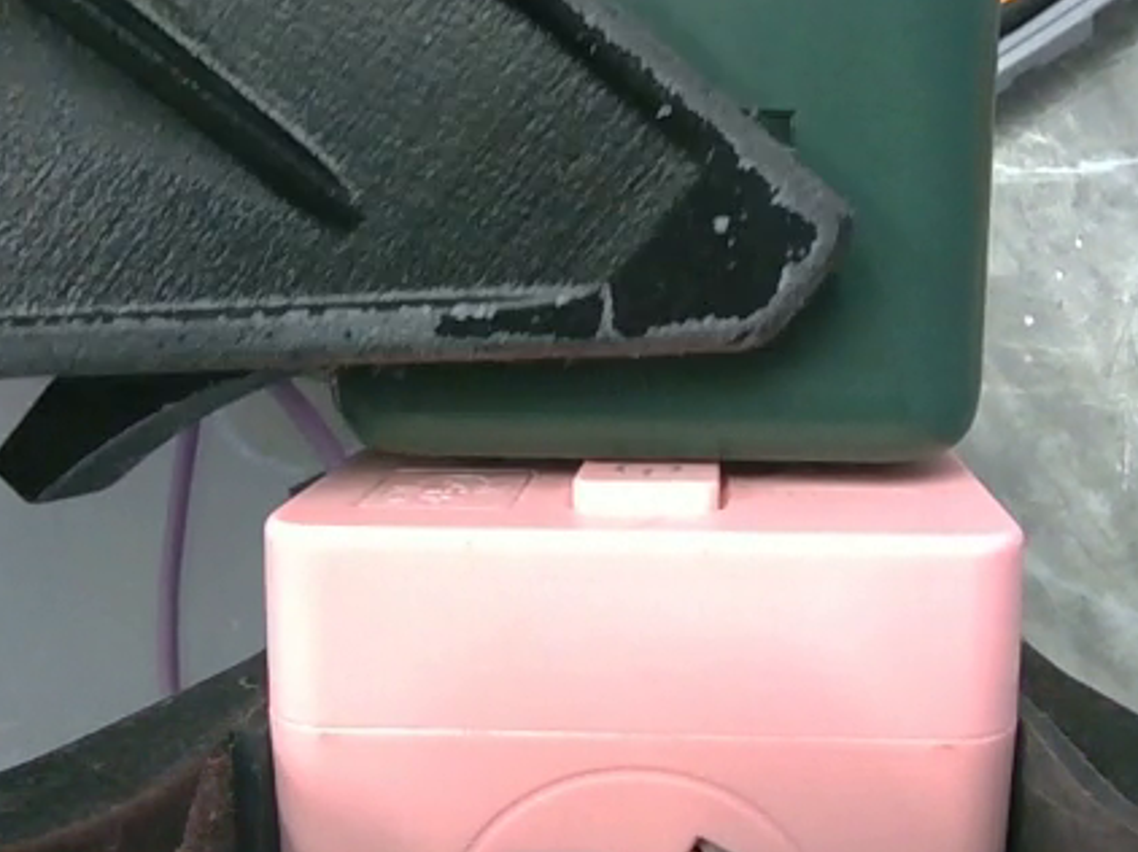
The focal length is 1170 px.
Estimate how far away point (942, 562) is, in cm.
8.8
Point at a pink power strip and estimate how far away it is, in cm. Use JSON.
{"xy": [648, 672], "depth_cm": 8.9}
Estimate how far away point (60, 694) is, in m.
0.44
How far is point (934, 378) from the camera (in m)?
0.10
